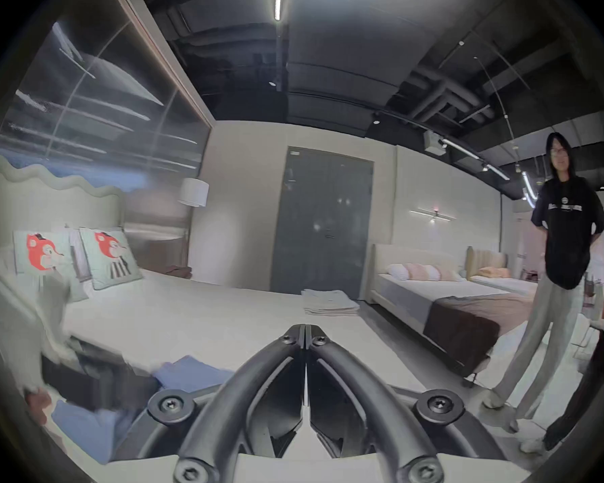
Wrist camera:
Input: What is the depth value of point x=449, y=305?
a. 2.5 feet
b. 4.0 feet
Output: b
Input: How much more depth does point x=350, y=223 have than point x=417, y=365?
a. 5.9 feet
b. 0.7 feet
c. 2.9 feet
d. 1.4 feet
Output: a
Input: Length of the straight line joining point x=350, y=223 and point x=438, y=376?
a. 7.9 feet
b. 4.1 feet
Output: a
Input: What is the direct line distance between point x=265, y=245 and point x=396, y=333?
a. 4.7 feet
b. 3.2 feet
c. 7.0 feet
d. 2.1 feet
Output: c
